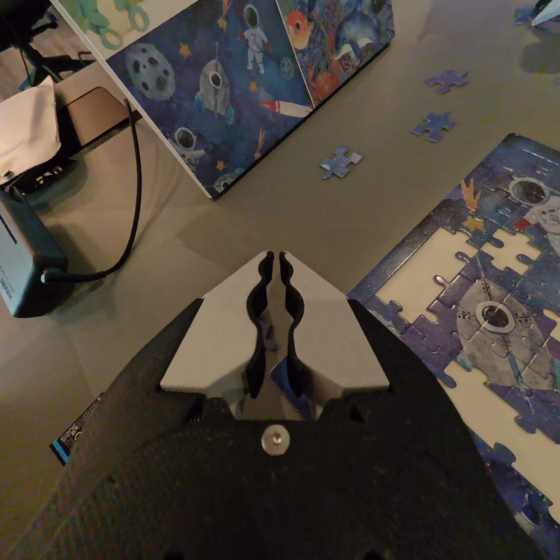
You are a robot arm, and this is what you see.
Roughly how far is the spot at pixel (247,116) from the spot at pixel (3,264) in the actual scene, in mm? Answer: 239 mm
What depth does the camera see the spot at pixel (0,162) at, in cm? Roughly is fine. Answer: 25 cm
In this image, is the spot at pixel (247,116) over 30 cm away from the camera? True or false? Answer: False
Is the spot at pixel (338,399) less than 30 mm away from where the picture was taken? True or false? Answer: False
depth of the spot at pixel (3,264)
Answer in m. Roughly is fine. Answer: 0.19 m
